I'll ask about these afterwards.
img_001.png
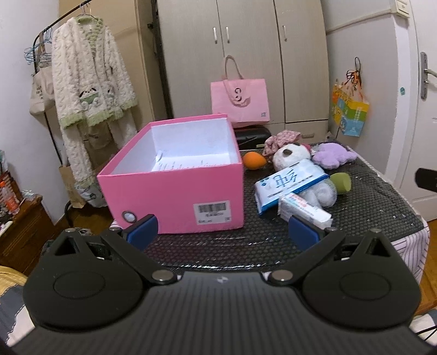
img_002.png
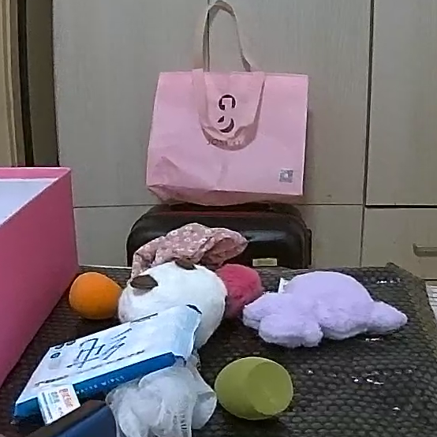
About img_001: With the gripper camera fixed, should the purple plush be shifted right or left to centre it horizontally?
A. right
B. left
B. left
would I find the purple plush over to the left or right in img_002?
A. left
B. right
B. right
